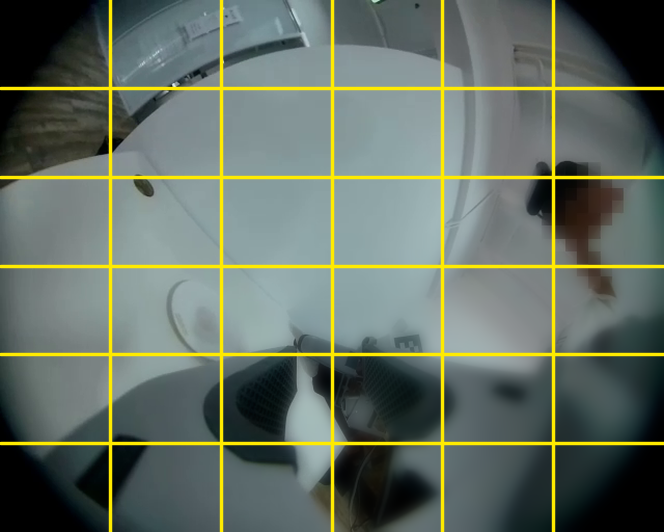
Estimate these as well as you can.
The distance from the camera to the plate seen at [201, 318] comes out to 24.2 cm.
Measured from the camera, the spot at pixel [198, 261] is 31.7 cm away.
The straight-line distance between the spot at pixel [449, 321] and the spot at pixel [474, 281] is 85.6 cm.
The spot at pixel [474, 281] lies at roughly 199.8 cm from the camera.
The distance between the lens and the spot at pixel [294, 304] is 77.6 cm.
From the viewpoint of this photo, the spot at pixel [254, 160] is 35.0 cm away.
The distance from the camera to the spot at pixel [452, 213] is 101.1 cm.
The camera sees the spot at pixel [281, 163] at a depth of 38.9 cm.
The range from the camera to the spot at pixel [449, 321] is 182.5 cm.
